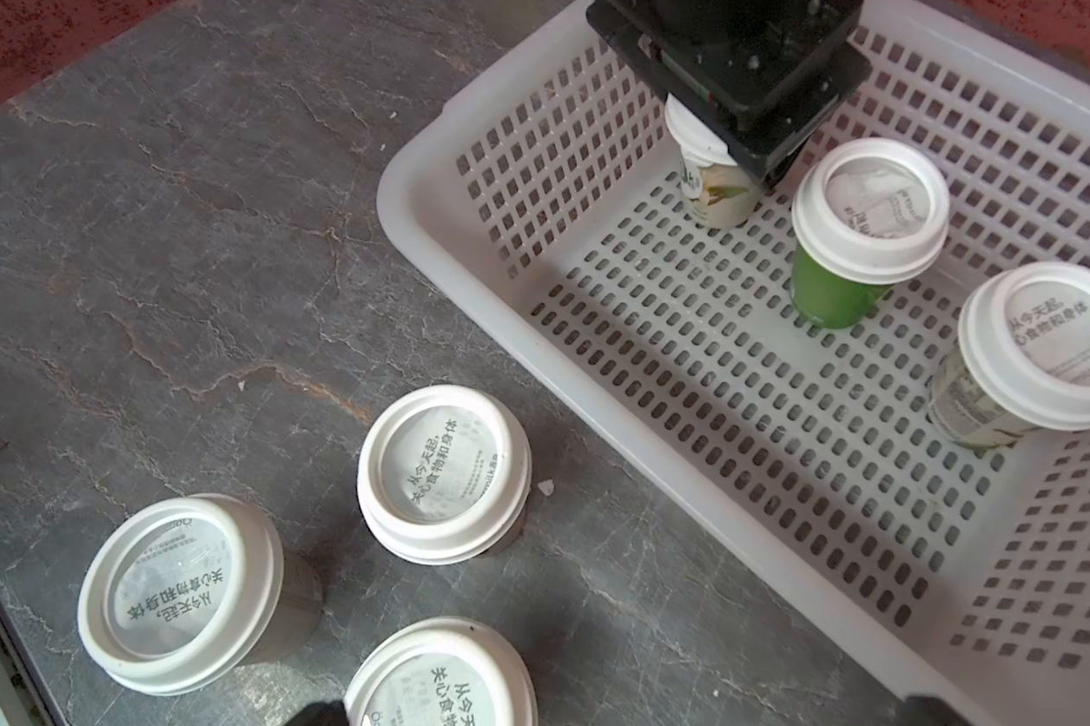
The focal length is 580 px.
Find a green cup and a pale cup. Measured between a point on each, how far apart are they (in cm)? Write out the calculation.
Green cup: pixel (868, 209), depth ≈ 28.5 cm
Pale cup: pixel (1053, 346), depth ≈ 25.8 cm
Difference across the image ≈ 9.5 cm
Depth difference = 28.5 - 25.8 = 2.7 cm
Total distance = √(difference across the image² + depth difference²) = √(9.5² + 2.7²) = 9.9 cm
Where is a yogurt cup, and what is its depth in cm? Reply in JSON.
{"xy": [714, 195], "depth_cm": 33.8}
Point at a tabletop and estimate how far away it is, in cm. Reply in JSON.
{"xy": [151, 254], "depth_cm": 38.3}
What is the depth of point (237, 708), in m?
0.28
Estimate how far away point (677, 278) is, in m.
0.36
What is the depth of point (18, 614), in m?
0.30
